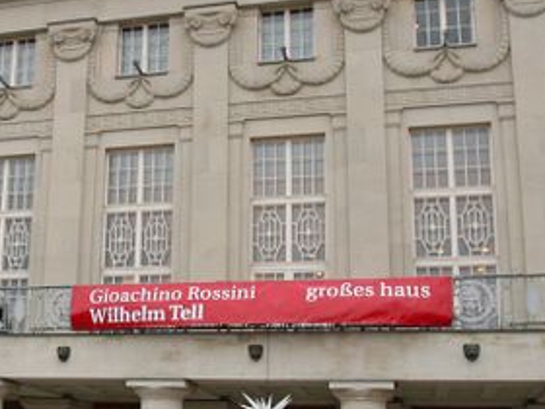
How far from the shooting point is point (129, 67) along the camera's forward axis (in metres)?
24.1

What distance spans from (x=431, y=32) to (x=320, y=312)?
27.9 ft

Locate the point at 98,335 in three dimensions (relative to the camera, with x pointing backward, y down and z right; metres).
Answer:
(-17.75, 2.30, -3.03)

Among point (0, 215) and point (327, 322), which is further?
point (0, 215)

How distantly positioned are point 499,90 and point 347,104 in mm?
3020

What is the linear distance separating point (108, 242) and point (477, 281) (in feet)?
27.7

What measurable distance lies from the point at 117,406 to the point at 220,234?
468 cm

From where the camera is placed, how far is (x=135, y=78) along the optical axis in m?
23.6

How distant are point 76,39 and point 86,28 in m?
0.36

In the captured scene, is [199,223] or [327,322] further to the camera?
[199,223]

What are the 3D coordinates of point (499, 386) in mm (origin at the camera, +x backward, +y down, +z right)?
(-17832, 3023, 3696)

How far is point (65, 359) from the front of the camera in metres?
17.8

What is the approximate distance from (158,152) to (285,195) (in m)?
3.17

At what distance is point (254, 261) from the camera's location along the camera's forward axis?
21.9m

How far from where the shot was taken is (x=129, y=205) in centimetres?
2285

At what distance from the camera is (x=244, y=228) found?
72.2 ft

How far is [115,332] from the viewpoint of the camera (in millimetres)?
17720

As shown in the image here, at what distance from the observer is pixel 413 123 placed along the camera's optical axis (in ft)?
72.9

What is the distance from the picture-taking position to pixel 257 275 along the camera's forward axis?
2167 centimetres

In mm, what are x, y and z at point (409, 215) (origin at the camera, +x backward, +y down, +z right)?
(-21533, 223, 2717)

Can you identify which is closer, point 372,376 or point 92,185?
point 372,376
